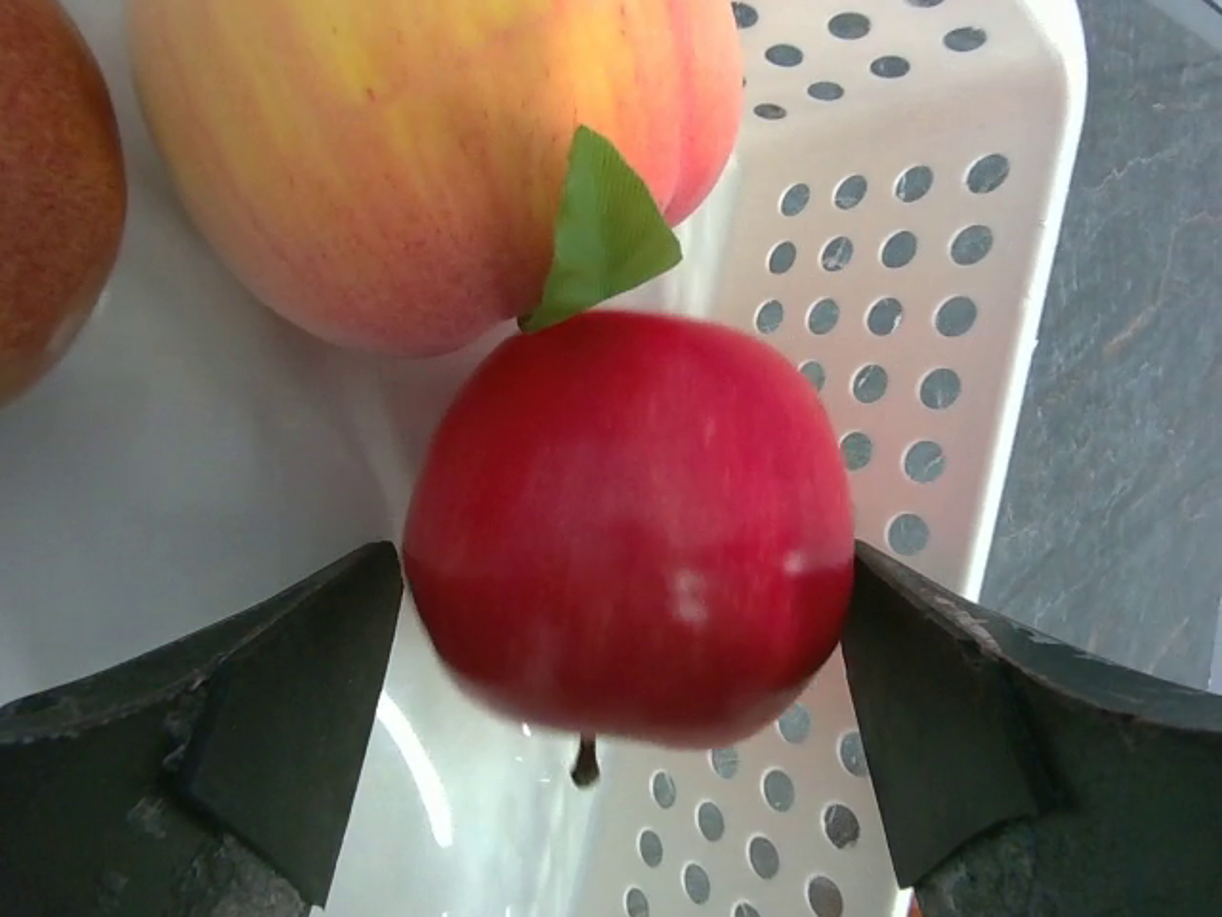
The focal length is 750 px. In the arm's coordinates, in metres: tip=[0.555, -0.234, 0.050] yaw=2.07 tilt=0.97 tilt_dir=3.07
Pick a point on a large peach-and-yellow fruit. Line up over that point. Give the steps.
Large peach-and-yellow fruit: at (421, 153)
Where the gripper would land: (610, 553)
Error right in the image ≈ -0.056 m
Error up in the image ≈ 0.058 m
Image right, in the arm's axes = (cos(yaw), sin(yaw)) = (cos(2.07), sin(2.07)) = (-0.479, 0.878)
Image up, in the arm's axes = (-sin(yaw), cos(yaw)) = (-0.878, -0.479)
Move = error right * image right + error up * image up = -0.056 * (-0.479, 0.878) + 0.058 * (-0.878, -0.479) = (-0.024, -0.077) m
Goal = tip + move = (0.555, -0.234) + (-0.024, -0.077) = (0.531, -0.311) m
Length of the move = sqrt((-0.024)^2 + (-0.077)^2) = 0.081 m
Lined up before the move (within 0.02 m)? 0.081 >= 0.02, so no
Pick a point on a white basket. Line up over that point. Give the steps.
White basket: at (917, 287)
Where the gripper would land: (610, 553)
Error right in the image ≈ 0.057 m
Error up in the image ≈ 0.053 m
Image right, in the arm's axes = (cos(yaw), sin(yaw)) = (cos(2.07), sin(2.07)) = (-0.479, 0.878)
Image up, in the arm's axes = (-sin(yaw), cos(yaw)) = (-0.878, -0.479)
Move = error right * image right + error up * image up = 0.057 * (-0.479, 0.878) + 0.053 * (-0.878, -0.479) = (-0.074, 0.025) m
Goal = tip + move = (0.555, -0.234) + (-0.074, 0.025) = (0.481, -0.209) m
Length of the move = sqrt((-0.074)^2 + 0.025^2) = 0.078 m
Lined up before the move (within 0.02 m)? 0.078 >= 0.02, so no
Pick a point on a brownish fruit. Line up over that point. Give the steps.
Brownish fruit: at (48, 172)
Where the gripper would land: (610, 553)
Error right in the image ≈ -0.086 m
Error up in the image ≈ 0.057 m
Image right, in the arm's axes = (cos(yaw), sin(yaw)) = (cos(2.07), sin(2.07)) = (-0.479, 0.878)
Image up, in the arm's axes = (-sin(yaw), cos(yaw)) = (-0.878, -0.479)
Move = error right * image right + error up * image up = -0.086 * (-0.479, 0.878) + 0.057 * (-0.878, -0.479) = (-0.009, -0.103) m
Goal = tip + move = (0.555, -0.234) + (-0.009, -0.103) = (0.546, -0.337) m
Length of the move = sqrt((-0.009)^2 + (-0.103)^2) = 0.103 m
Lined up before the move (within 0.02 m)? 0.103 >= 0.02, so no
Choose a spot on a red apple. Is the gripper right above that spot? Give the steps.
Red apple: at (631, 526)
Where the gripper would land: (610, 553)
Error right in the image ≈ -0.026 m (as if seen from straight overhead; perspective puts the point's pixel right of the landing spot)
Error up in the image ≈ 0.015 m
Image right, in the arm's axes = (cos(yaw), sin(yaw)) = (cos(2.07), sin(2.07)) = (-0.479, 0.878)
Image up, in the arm's axes = (-sin(yaw), cos(yaw)) = (-0.878, -0.479)
Move = error right * image right + error up * image up = -0.026 * (-0.479, 0.878) + 0.015 * (-0.878, -0.479) = (-0.001, -0.030) m
Goal = tip + move = (0.555, -0.234) + (-0.001, -0.030) = (0.554, -0.264) m
Length of the move = sqrt((-0.001)^2 + (-0.030)^2) = 0.030 m
Lined up (within 0.02 m)? 0.030 >= 0.02, so no
